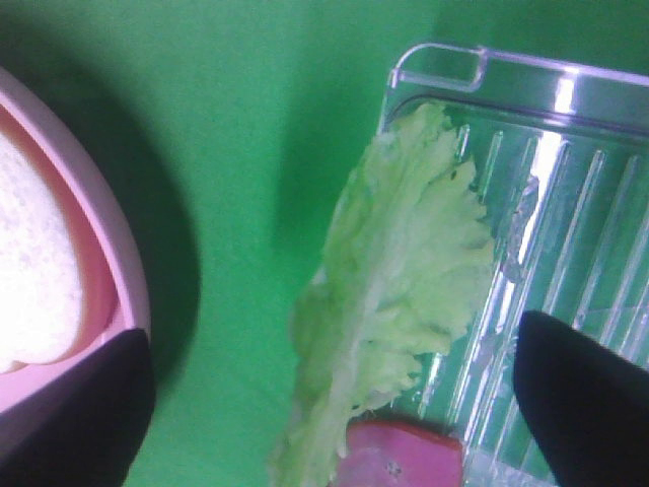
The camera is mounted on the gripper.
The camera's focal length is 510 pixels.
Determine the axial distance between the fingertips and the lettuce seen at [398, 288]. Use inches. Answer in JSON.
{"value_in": 1.9}
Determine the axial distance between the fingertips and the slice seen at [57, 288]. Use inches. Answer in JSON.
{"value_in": 2.1}
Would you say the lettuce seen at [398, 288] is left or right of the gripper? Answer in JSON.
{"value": "right"}
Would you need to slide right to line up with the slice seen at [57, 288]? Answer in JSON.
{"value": false}
